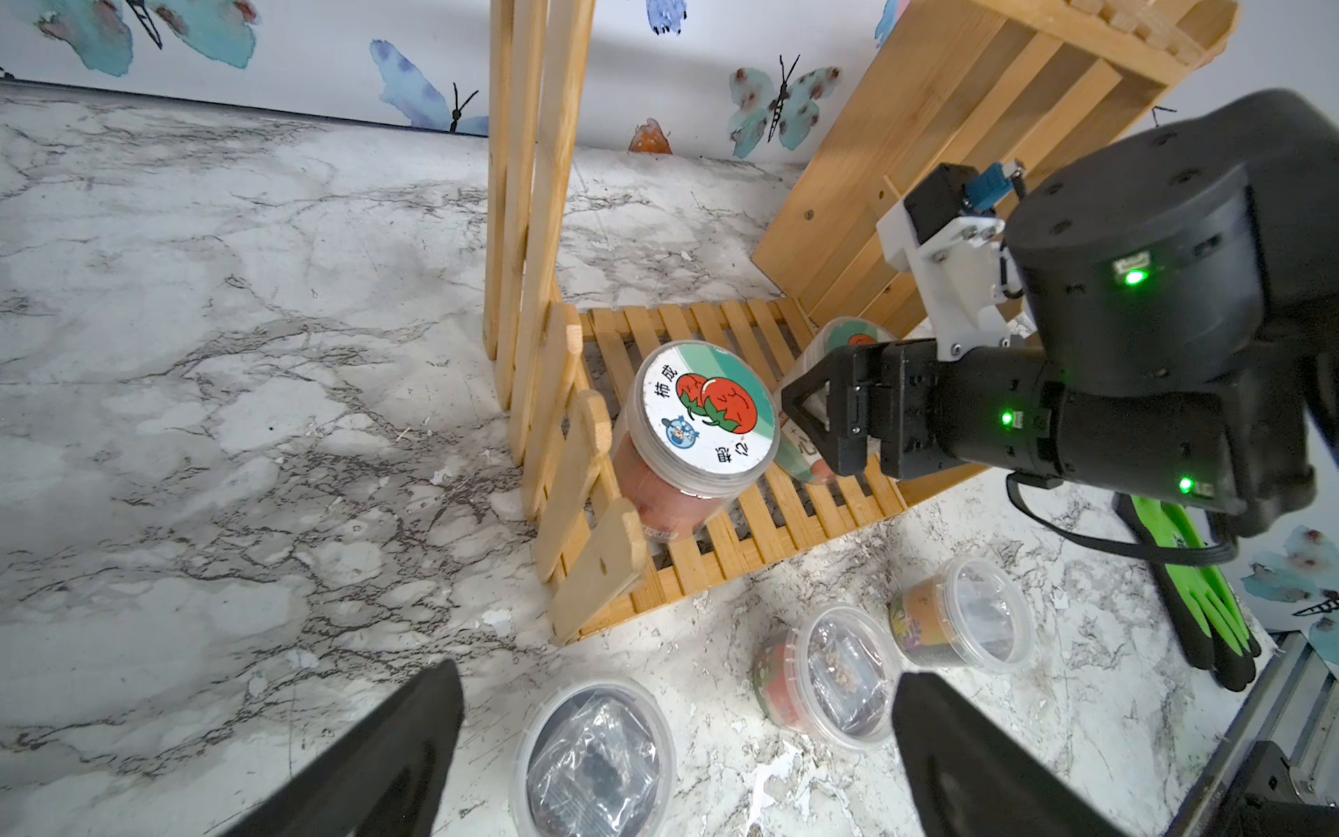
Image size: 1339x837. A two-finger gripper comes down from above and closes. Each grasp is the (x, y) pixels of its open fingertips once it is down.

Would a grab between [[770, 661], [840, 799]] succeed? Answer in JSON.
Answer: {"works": false, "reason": "finger_hits_object"}

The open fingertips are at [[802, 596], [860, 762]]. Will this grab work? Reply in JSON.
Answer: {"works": true}

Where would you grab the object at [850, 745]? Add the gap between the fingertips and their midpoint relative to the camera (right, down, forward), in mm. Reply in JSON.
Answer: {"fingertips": [[796, 593], [833, 776]], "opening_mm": 89, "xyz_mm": [80, 136, 272]}

